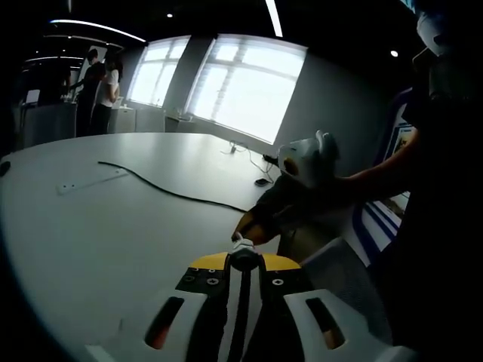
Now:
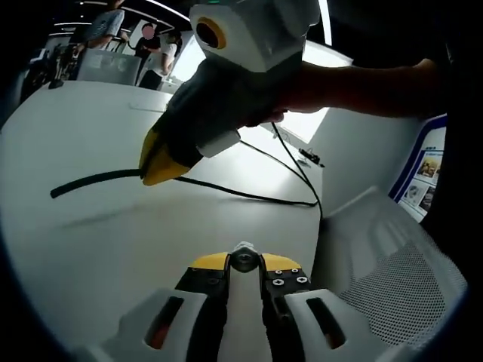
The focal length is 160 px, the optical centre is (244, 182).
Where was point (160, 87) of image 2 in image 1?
[113, 117]
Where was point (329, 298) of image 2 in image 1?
on the gripper
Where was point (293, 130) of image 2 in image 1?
[255, 134]
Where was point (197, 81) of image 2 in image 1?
moved
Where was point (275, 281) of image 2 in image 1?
on the gripper
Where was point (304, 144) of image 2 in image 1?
[269, 146]
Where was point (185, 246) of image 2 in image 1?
out of view
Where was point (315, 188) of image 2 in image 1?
hidden
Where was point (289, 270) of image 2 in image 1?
on the gripper
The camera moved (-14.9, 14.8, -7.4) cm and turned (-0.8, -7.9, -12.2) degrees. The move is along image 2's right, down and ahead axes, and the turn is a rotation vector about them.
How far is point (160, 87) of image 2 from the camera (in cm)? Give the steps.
Match in image 1: (113, 117)
Lens distortion: too large to triangulate
Depth by eye ≈ 271.6 cm
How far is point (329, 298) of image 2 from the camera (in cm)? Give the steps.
Match in image 1: it moves with the camera, so can't triangulate
Depth by eye ≈ 4.8 cm
